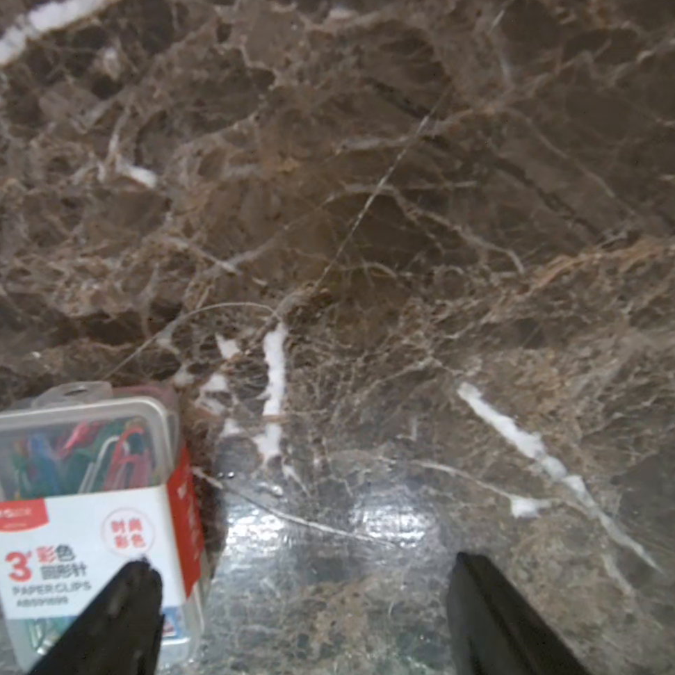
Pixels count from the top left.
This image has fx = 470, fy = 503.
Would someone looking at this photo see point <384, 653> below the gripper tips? Yes.
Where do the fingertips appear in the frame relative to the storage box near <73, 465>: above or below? Below.
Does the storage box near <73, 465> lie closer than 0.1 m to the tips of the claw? Yes.
